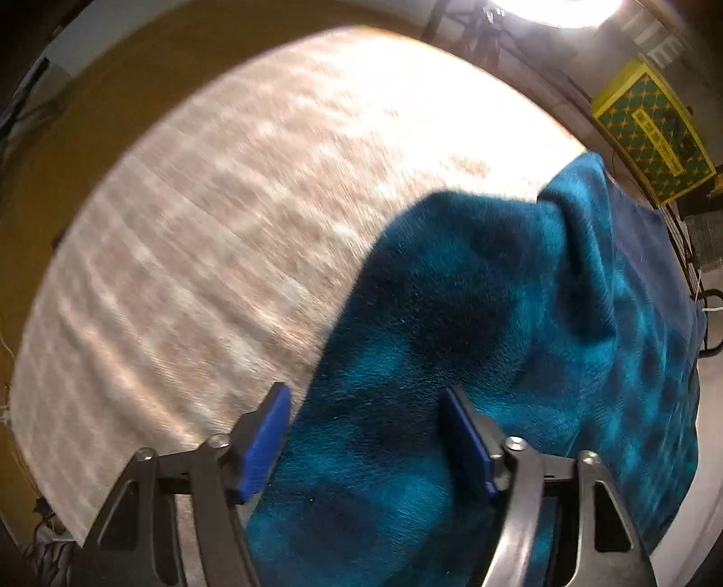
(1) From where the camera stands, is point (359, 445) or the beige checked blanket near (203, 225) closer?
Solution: Point (359, 445)
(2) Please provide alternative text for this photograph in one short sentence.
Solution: A two-fingered gripper is positioned above a teal and dark plaid cloth lying on a beige checked surface.
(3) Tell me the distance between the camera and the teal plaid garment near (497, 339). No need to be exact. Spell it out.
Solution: Eleven centimetres
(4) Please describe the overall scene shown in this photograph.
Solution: A gripper with two fingers extends from the bottom edge of the view over a teal and dark plaid fabric, which lies on a pale, fuzzy surface with a checked pattern. A bright light shines at the top, and a yellow and green patterned box is visible at the upper right.
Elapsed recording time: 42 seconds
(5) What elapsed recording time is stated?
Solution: 42 seconds
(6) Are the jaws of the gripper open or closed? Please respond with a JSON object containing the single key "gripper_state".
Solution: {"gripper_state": "open"}
